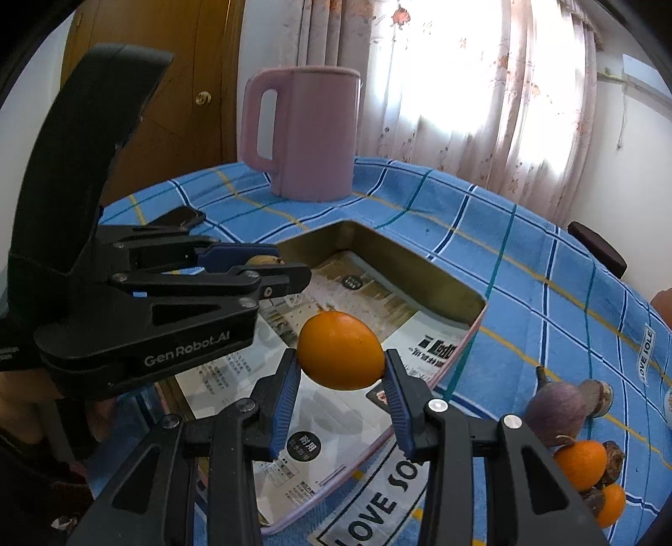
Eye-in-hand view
What depth does the camera see the surface at (x=220, y=392) at?
=> About 0.143 m from the camera.
What depth does the camera see the surface at (x=287, y=365) at?
=> About 0.103 m from the camera.
What depth does the camera see the surface at (x=201, y=258) at?
=> About 0.132 m from the camera.
